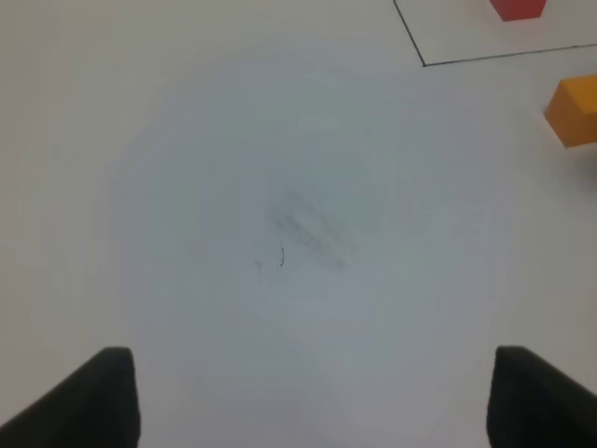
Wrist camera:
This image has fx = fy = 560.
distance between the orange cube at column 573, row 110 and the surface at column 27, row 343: 430 millimetres.
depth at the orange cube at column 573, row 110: 447 millimetres.
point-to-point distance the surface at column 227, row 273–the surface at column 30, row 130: 217 millimetres.
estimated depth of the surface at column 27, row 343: 369 millimetres.
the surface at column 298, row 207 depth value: 433 millimetres.
